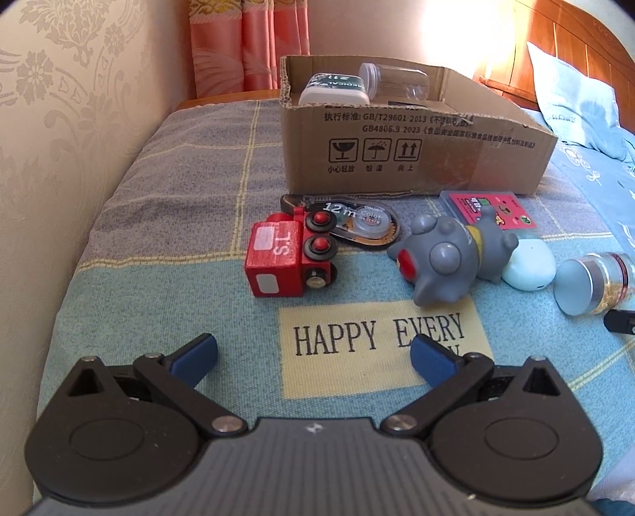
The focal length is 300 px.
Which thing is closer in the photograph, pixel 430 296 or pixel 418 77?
pixel 430 296

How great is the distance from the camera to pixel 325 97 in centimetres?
23.0

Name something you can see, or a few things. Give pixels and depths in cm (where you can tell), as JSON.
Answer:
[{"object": "pink card case", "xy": [512, 213], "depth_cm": 21.2}, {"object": "correction tape", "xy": [360, 224], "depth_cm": 19.5}, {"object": "red toy train", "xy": [288, 258], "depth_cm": 15.4}, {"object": "clear jar", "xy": [397, 81]}, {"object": "cardboard box", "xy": [397, 159], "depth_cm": 20.2}, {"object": "white bottle", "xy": [336, 89], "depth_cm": 23.5}]

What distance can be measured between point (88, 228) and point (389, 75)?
1.316ft

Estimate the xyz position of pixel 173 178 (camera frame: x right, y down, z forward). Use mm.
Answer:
(-123, -77, 231)

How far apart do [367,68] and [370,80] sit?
1.8cm

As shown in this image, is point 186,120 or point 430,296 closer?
point 430,296

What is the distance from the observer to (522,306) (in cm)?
16.5

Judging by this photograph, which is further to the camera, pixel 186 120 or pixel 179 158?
pixel 186 120

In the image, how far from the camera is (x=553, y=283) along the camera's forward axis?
0.576 feet

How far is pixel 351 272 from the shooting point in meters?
0.183

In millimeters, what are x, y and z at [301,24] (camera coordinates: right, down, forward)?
(-32, -624, 572)

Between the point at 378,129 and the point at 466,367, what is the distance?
16.0 centimetres

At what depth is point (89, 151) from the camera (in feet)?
0.694

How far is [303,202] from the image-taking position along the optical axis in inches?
8.29

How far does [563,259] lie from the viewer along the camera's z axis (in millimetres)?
193

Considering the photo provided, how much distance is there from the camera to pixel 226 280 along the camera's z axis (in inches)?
7.03

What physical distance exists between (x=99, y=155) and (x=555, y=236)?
0.459m
